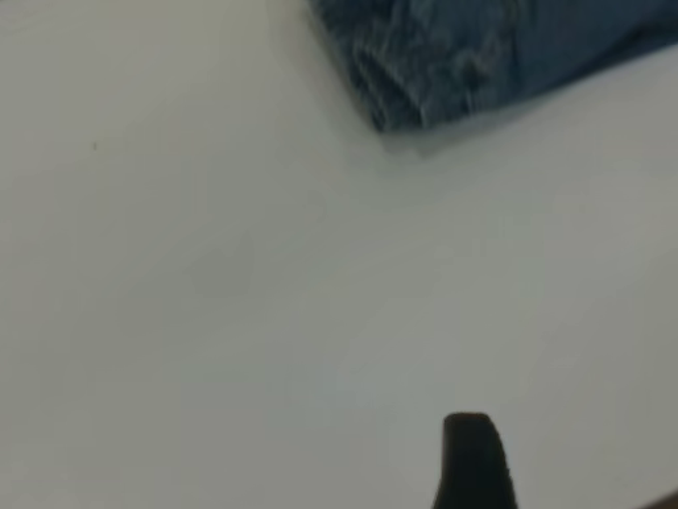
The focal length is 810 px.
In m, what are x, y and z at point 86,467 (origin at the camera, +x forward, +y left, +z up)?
(0.505, 0.157, -0.133)

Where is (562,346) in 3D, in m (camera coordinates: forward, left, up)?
(0.472, -0.131, -0.054)

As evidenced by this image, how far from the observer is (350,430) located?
0.484 meters

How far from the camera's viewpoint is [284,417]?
1.628 ft

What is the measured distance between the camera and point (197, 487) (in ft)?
1.602

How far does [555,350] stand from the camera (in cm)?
47.2

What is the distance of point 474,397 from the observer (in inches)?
18.60

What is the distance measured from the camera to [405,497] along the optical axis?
46.1cm

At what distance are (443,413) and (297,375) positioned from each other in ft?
0.312

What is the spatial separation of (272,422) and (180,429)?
5.9cm

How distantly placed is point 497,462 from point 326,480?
388 mm

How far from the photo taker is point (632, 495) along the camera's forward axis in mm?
436

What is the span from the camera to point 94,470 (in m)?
0.503

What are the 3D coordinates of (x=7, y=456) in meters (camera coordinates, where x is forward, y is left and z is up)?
(0.515, 0.209, -0.128)

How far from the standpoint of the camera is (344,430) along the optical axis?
0.485 m

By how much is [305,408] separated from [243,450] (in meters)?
0.045

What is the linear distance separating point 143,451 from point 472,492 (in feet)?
1.433
